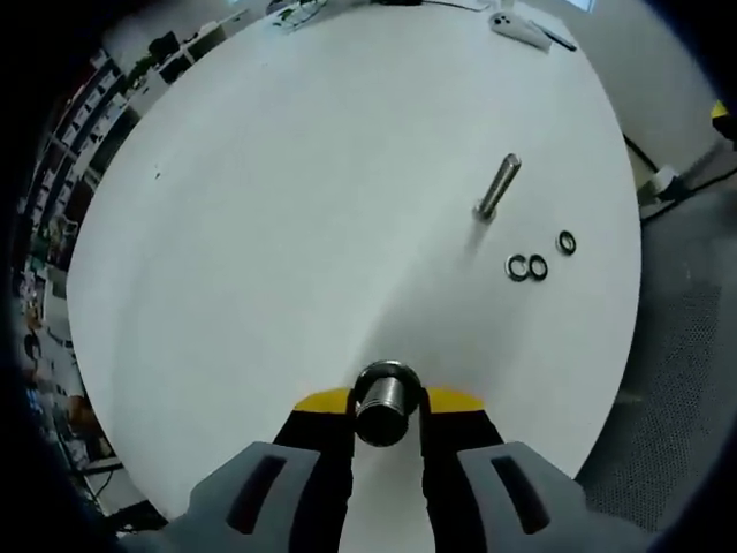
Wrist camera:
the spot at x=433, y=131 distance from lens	0.182 metres.
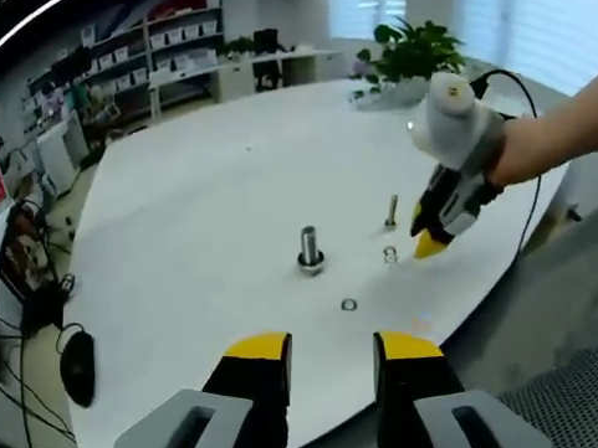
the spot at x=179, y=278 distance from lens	0.362 metres.
